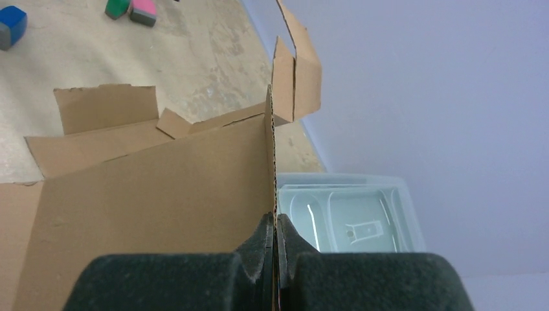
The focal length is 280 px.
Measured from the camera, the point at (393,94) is 64.5 centimetres away.
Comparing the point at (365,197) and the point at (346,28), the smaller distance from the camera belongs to the point at (365,197).
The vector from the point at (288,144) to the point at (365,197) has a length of 29.1 centimetres.
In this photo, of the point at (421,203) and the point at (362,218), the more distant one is the point at (421,203).
